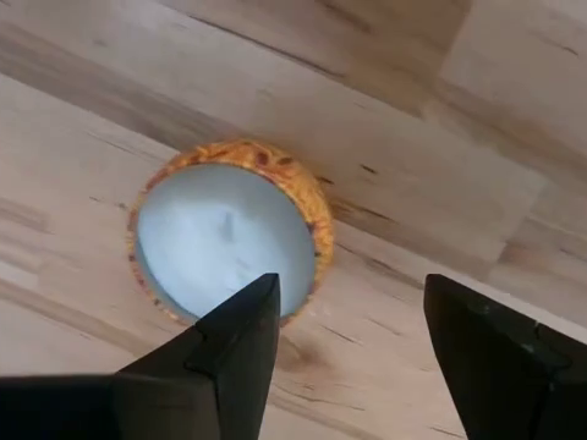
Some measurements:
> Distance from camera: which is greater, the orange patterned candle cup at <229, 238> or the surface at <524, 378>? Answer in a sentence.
The orange patterned candle cup at <229, 238>, it's more distant.
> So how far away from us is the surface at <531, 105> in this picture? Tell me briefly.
0.122 metres, roughly.
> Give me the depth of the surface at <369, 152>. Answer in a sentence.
I'd say 0.136 metres.
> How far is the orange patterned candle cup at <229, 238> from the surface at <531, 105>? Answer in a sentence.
I'd say 0.105 metres.
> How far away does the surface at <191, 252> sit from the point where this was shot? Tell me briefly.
0.123 metres from the camera.
